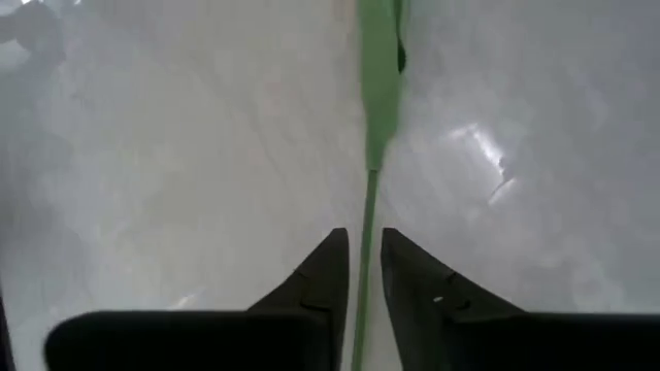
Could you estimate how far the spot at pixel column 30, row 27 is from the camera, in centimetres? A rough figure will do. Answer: approximately 26 centimetres
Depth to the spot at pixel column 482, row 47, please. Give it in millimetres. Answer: approximately 165 millimetres
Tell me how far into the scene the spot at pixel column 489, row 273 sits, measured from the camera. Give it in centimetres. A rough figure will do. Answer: approximately 15 centimetres
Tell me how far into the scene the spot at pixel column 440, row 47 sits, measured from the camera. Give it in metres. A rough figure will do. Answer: approximately 0.17 metres
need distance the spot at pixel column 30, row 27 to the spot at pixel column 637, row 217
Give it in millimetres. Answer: approximately 409 millimetres
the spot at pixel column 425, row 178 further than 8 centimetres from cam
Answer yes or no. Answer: yes
